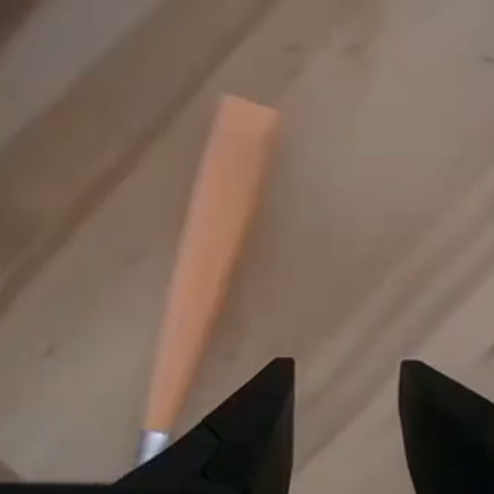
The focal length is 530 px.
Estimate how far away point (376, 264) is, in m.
0.18
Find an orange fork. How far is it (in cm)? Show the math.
Pixel: (205, 272)
Endpoints: (173, 276), (224, 291)
Span in the image = sqrt((224 - 173)^2 + (291 - 276)^2) = 53 px
Physical span ≈ 1.7 cm
Depth = focal length * physical span / span in the image = 530 * 1.7 / 53 = 17.0 cm
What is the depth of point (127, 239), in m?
0.17
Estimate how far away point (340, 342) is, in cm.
17.9
